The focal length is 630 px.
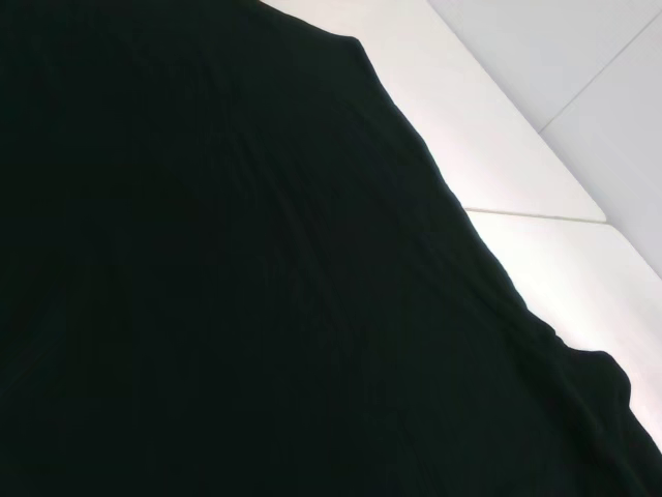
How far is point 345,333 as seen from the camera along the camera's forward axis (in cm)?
39.0

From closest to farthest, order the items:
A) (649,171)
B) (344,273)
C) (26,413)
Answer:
(26,413), (344,273), (649,171)

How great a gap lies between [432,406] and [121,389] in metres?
0.20

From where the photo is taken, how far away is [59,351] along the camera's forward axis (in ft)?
0.90

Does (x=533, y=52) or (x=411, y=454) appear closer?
(x=411, y=454)

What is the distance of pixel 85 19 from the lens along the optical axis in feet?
1.49

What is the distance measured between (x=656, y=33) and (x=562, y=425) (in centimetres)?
60.1

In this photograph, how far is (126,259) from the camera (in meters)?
0.33

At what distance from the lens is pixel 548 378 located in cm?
48.1

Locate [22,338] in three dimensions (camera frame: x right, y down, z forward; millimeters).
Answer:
(-127, 36, 268)

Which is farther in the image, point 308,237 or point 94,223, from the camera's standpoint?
point 308,237

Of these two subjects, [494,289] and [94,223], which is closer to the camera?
[94,223]

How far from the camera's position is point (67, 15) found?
444 mm

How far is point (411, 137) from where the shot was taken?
0.64 m

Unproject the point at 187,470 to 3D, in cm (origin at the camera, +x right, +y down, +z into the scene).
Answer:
(-5.8, 9.4, 27.2)

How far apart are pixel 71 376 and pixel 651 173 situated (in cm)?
79.2

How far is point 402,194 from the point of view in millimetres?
559

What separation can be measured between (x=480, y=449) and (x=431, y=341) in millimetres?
79

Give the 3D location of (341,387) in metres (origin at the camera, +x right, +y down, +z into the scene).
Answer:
(0.010, 0.077, 0.357)

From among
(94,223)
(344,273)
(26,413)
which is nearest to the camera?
(26,413)

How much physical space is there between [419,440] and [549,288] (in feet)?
1.00

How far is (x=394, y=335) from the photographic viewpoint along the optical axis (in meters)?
0.42

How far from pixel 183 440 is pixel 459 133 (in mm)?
561
